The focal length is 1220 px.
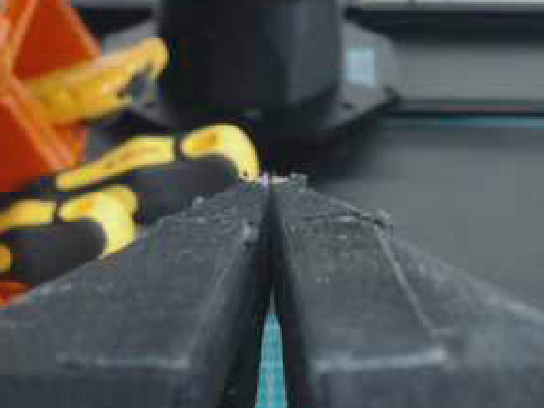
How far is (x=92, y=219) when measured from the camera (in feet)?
1.406

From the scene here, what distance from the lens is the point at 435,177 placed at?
852mm

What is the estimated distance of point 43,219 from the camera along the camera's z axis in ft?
1.439

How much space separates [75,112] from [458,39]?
60.3cm

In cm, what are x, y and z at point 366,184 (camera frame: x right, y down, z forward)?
(6.6, -1.3, 84.3)

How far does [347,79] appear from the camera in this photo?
3.124ft

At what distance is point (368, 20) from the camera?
1.098 metres

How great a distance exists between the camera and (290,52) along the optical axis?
0.884m

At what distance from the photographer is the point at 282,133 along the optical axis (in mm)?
869

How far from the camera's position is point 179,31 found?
894mm

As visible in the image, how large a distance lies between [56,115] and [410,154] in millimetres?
386

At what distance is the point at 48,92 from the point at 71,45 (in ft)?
0.196

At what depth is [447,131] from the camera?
91.1 centimetres

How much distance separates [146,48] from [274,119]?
32.7 cm

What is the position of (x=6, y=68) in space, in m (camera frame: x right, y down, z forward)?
(-0.087, -0.044, 0.398)

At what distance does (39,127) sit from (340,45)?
457mm

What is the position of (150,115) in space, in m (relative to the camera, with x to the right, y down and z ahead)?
(-0.088, -0.064, 0.887)

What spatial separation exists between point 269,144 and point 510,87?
0.809 feet
